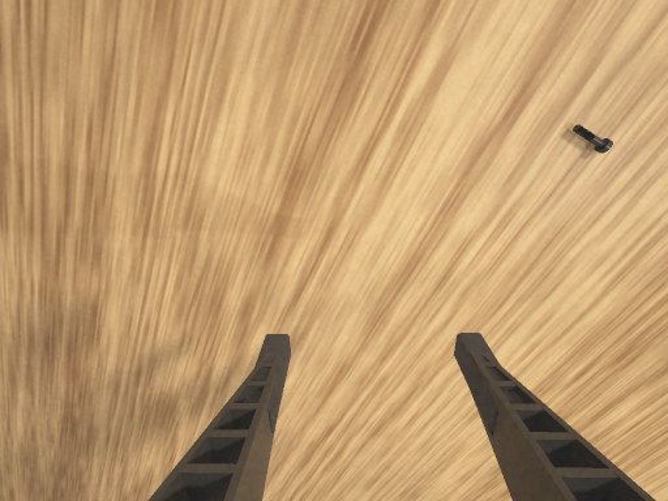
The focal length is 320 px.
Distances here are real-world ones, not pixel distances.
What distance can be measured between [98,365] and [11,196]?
14.8 cm

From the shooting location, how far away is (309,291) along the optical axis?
0.227 meters

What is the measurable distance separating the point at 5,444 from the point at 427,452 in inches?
16.76

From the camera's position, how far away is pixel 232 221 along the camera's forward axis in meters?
0.205

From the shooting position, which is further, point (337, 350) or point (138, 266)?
point (337, 350)

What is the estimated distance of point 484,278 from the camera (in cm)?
21.7

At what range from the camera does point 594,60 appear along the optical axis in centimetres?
15.9

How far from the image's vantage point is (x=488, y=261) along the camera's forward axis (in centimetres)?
21.1

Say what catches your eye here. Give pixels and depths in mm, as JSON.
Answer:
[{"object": "bolt", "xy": [594, 138], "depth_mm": 170}]

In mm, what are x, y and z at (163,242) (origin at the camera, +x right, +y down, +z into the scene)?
(-115, -6, 213)

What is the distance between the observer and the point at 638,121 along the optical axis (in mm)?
170

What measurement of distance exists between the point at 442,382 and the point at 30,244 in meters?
0.323

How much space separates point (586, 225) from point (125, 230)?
296 mm

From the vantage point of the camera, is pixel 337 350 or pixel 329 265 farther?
pixel 337 350

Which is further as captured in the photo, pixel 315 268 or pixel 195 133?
pixel 315 268

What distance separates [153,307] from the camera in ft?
0.782

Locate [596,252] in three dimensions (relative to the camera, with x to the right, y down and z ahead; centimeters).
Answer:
(17.0, 0.1, 20.5)

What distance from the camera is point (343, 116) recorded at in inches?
6.87
